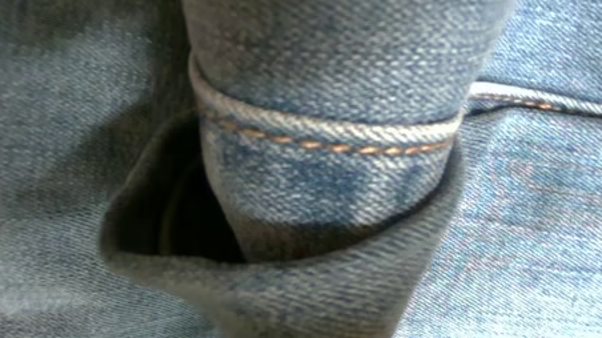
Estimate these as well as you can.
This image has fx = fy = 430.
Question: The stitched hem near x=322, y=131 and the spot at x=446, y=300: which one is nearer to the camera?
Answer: stitched hem near x=322, y=131

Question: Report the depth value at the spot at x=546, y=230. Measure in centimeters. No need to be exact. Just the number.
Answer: 11

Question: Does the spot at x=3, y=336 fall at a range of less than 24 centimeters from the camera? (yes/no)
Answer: yes

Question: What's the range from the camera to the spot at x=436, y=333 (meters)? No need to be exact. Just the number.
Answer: 0.12

